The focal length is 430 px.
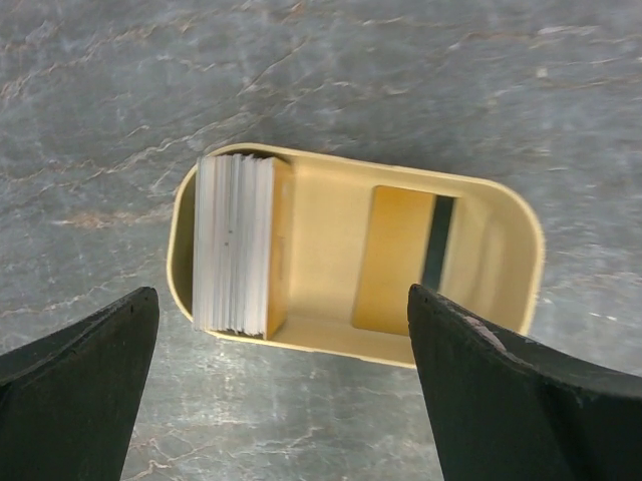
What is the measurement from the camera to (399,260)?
0.26 meters

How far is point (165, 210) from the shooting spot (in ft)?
0.85

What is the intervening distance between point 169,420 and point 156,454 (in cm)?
2.5

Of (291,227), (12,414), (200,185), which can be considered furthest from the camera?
(291,227)

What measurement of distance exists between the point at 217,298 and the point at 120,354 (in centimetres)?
9.6

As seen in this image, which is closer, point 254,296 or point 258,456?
point 254,296

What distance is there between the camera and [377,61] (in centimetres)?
25.9

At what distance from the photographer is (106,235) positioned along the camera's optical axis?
0.26m

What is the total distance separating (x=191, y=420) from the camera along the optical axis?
0.27 meters

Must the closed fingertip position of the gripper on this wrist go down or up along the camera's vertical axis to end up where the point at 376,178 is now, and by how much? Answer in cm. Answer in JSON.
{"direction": "up", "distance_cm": 5.5}

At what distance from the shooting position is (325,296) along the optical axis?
10.33 inches

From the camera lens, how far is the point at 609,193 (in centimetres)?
27.0

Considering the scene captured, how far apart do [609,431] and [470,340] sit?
0.04 meters

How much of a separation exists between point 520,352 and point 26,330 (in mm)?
287

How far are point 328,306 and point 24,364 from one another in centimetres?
19.5

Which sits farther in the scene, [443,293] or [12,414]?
[443,293]

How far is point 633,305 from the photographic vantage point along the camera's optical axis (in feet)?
0.90

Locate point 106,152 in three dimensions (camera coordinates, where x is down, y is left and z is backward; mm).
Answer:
(-54, 131, -256)

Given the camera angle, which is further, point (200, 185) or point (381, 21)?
point (381, 21)

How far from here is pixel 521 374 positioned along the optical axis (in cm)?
8.0

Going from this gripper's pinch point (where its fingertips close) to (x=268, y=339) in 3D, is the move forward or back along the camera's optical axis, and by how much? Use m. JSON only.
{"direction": "forward", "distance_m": 0.072}

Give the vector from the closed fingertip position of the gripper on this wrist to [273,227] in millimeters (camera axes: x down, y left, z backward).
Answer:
(-25, 9, -60)

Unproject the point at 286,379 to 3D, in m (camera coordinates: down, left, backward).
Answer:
(0.087, 0.022, -0.270)

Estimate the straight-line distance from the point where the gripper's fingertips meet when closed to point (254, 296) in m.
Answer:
0.06

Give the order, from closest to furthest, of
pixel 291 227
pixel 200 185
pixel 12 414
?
1. pixel 12 414
2. pixel 200 185
3. pixel 291 227

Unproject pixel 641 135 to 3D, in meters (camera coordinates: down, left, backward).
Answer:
(-0.062, -0.187, -0.268)

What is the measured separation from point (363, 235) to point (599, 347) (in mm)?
160
